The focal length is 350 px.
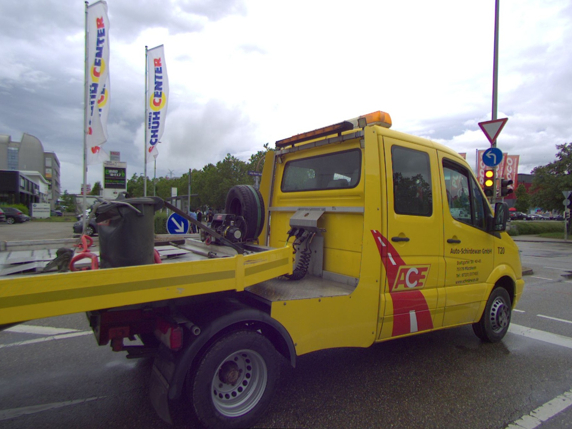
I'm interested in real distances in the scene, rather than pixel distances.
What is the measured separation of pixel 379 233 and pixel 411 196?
1.98 ft

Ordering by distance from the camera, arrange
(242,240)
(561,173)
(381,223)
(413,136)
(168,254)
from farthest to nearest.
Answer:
(561,173)
(413,136)
(242,240)
(381,223)
(168,254)

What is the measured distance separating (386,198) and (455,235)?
1181 mm

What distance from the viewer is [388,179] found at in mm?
3310

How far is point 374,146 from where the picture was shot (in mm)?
3279

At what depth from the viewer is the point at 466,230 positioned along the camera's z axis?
4078 millimetres

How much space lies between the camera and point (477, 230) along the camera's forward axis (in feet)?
13.8

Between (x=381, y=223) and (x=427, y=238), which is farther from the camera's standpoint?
(x=427, y=238)

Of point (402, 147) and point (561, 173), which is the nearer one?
point (402, 147)

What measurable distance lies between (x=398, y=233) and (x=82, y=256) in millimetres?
2701

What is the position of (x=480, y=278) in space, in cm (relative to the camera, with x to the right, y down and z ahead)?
(227, 72, 423)

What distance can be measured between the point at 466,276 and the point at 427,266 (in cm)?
76

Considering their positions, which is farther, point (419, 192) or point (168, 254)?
point (419, 192)

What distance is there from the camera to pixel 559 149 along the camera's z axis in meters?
39.6

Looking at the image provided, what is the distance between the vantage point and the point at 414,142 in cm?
363

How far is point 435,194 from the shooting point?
3747 millimetres

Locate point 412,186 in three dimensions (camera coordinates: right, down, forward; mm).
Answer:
(1270, -267, 3602)

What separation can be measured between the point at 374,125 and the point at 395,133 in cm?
26

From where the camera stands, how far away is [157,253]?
9.02 ft

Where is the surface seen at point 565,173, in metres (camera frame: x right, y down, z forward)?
(28.29, -4.00, 37.21)

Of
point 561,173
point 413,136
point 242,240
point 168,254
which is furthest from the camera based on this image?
point 561,173

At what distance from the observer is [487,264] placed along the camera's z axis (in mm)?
4431

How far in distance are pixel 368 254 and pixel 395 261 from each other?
353mm
